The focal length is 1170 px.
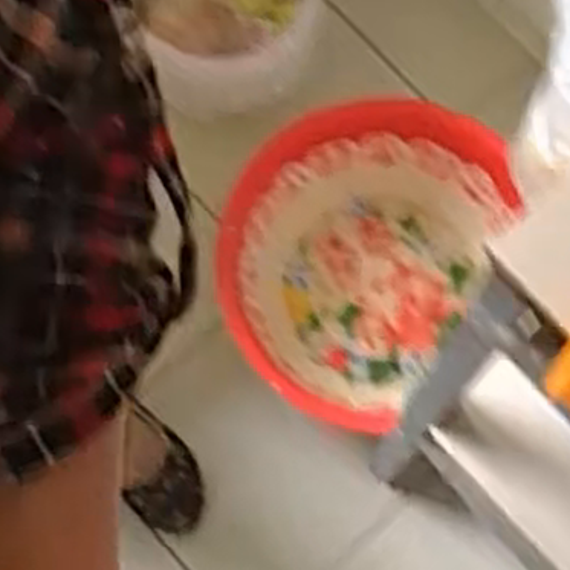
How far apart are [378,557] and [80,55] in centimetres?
104.8

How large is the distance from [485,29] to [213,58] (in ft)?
1.540

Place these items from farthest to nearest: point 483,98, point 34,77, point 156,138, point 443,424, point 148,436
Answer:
point 483,98 > point 148,436 > point 443,424 > point 156,138 > point 34,77

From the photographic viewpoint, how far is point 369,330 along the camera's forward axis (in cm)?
136.4

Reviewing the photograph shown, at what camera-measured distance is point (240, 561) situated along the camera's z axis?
1.315m

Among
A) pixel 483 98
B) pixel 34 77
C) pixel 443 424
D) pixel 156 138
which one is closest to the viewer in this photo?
pixel 34 77

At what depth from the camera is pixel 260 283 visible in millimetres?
1406

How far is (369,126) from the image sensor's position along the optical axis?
1.370m

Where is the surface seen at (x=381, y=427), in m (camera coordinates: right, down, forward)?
(0.101, 0.150, 1.220)

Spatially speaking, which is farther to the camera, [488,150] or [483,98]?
[483,98]

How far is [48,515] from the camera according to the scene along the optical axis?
34.1 cm

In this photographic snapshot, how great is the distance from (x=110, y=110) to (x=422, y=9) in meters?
1.341

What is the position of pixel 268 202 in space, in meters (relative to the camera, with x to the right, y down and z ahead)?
(-0.019, -0.097, 1.399)

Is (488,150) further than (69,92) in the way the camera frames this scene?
Yes

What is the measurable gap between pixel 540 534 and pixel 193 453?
51.7 centimetres

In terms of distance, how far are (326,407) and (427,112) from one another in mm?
365

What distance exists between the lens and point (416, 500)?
51.96 inches

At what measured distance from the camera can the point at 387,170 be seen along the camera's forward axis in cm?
140.0

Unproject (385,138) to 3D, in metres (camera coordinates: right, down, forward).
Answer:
(0.118, -0.170, 1.375)

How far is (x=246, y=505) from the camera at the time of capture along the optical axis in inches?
52.51

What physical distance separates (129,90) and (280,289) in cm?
104.8

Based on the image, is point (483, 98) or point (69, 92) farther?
point (483, 98)

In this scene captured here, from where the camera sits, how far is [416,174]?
1395 mm
